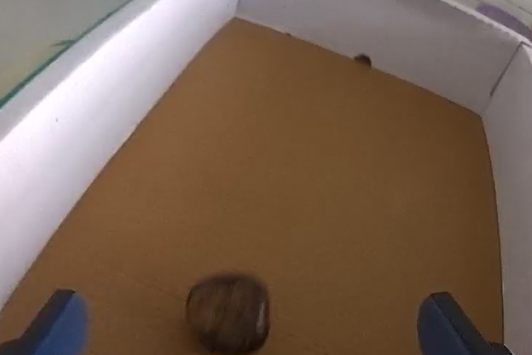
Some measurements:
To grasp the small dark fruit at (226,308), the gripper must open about 3.9 cm.
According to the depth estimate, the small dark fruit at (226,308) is 19.8 cm from the camera.
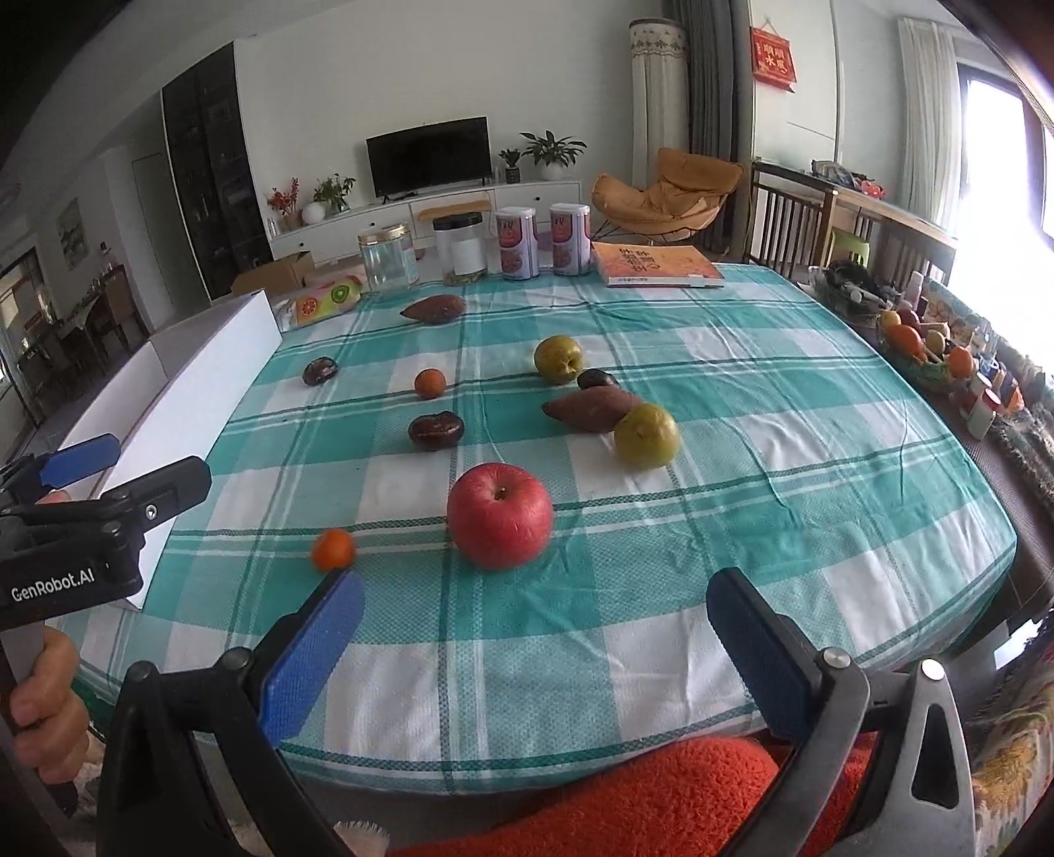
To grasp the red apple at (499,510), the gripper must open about 6.4 cm.
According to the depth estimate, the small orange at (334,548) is 25.4 cm from the camera.
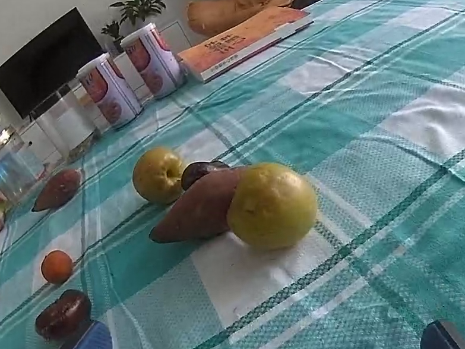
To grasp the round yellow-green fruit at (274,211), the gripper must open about 4.7 cm.
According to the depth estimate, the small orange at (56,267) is 29.6 cm from the camera.
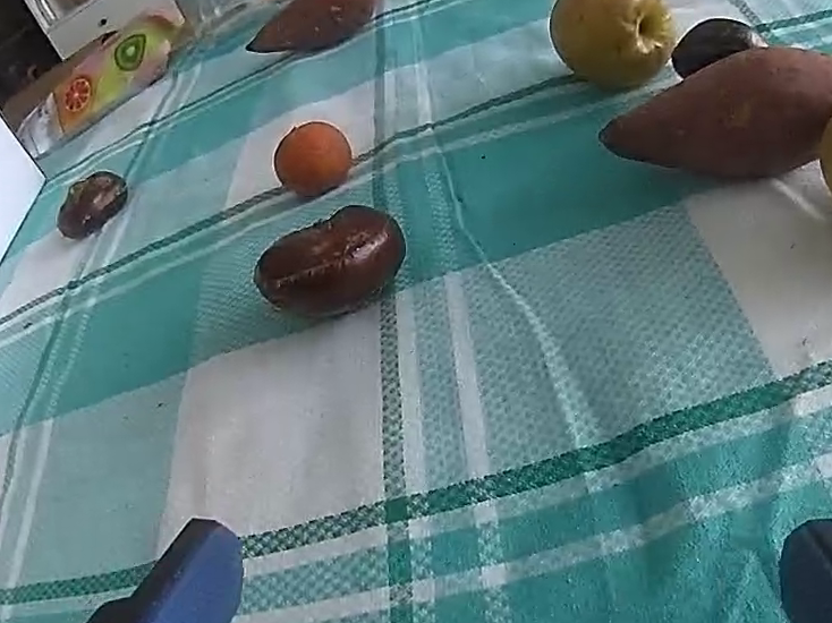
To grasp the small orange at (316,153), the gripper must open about 3.3 cm.
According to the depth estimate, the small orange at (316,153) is 26.9 cm from the camera.
